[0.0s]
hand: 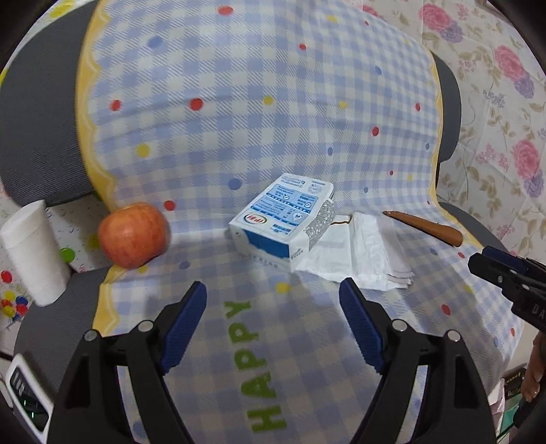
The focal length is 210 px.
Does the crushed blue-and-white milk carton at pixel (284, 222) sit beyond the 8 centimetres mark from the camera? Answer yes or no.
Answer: Yes.
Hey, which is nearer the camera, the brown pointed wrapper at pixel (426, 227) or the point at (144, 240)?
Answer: point at (144, 240)
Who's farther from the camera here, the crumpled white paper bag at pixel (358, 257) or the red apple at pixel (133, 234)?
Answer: crumpled white paper bag
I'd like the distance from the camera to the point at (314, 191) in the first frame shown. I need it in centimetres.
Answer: 22.1
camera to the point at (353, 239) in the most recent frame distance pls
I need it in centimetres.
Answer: 23.9
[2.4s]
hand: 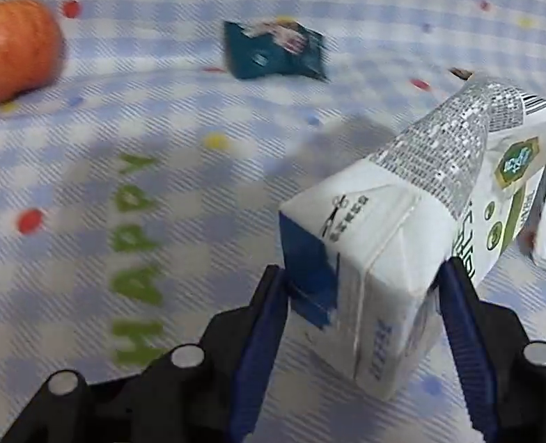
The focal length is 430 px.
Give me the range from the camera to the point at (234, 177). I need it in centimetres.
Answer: 20.7
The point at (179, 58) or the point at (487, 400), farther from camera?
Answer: point at (179, 58)
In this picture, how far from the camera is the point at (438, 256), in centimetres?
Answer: 10.3
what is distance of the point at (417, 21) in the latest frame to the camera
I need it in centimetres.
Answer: 32.5
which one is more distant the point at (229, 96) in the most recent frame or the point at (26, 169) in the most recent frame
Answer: point at (229, 96) in the most recent frame
